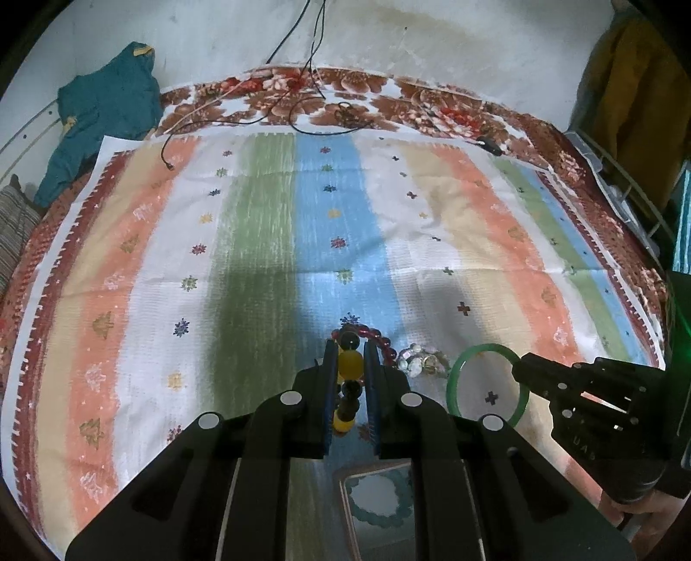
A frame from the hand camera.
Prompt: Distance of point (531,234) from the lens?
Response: I'd say 0.437 m.

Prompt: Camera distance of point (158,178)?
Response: Approximately 0.378 m.

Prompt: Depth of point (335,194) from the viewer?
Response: Estimated at 0.403 m.

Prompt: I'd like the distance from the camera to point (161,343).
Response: Estimated at 0.231 m.

